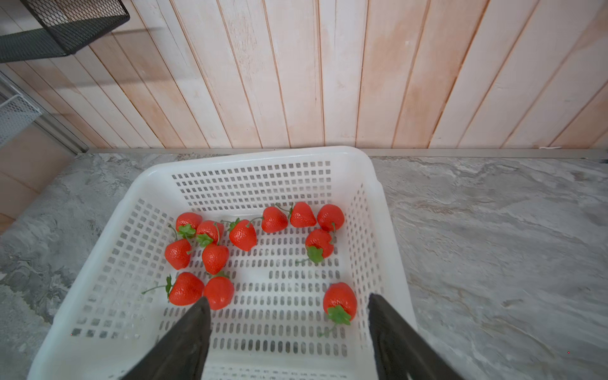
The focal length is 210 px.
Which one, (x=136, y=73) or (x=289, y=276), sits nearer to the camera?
(x=289, y=276)

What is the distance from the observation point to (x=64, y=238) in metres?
0.439

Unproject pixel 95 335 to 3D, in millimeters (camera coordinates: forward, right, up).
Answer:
(238, -221, -155)

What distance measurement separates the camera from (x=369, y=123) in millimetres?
409

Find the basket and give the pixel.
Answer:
[257,157]

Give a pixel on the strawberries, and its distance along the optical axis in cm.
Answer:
(243,235), 32.5 cm

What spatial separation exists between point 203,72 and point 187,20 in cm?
7.8

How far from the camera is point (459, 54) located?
303 millimetres

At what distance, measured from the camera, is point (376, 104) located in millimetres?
380

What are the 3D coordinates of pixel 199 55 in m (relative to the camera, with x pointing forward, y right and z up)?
(0.384, -0.167, 0.223)

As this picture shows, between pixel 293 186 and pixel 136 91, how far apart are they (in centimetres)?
41.1

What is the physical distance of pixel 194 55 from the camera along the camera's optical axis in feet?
1.264

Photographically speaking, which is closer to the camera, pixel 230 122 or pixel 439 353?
pixel 439 353

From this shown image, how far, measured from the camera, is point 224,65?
0.389m

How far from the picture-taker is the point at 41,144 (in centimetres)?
53.1

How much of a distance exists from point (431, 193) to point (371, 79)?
20.1 centimetres

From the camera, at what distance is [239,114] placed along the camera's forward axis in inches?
18.11

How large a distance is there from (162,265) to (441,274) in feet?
1.335

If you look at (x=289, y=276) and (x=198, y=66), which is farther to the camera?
(x=198, y=66)
